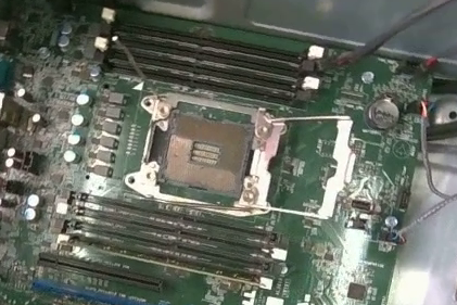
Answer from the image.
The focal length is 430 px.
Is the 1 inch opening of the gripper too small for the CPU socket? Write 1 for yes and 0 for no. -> 1
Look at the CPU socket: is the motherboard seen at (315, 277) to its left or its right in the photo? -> right
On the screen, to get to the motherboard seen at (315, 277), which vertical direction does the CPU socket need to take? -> down
